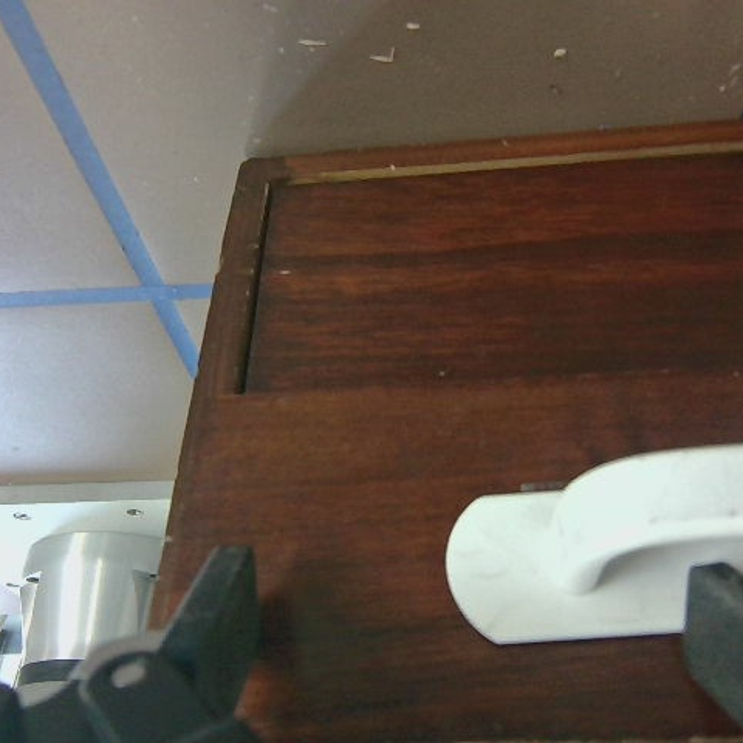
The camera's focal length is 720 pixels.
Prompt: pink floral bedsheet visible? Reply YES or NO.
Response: NO

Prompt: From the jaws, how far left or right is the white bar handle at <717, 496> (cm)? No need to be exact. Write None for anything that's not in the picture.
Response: 4 to the right

